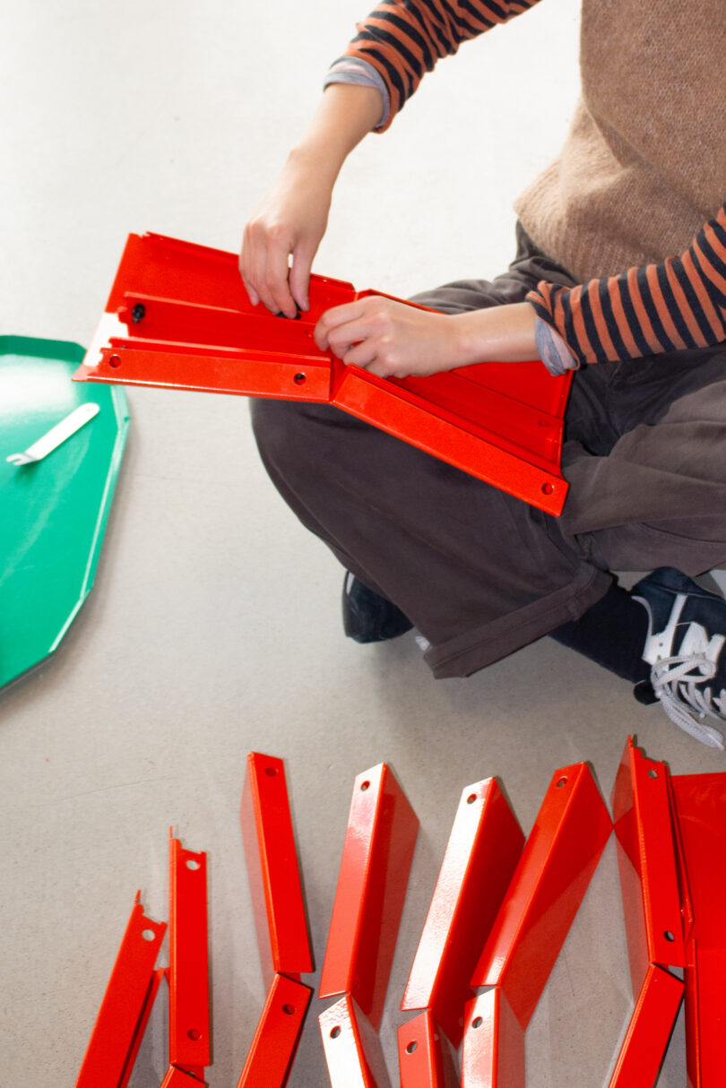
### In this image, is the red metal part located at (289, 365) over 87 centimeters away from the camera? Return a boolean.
True

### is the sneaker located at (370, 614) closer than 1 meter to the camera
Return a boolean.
False

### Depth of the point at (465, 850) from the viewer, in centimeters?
~125.0 centimeters

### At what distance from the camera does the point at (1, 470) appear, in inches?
~66.9 inches

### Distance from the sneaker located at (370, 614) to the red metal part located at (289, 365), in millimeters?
~366 millimeters

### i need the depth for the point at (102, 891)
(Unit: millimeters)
~1350 millimeters

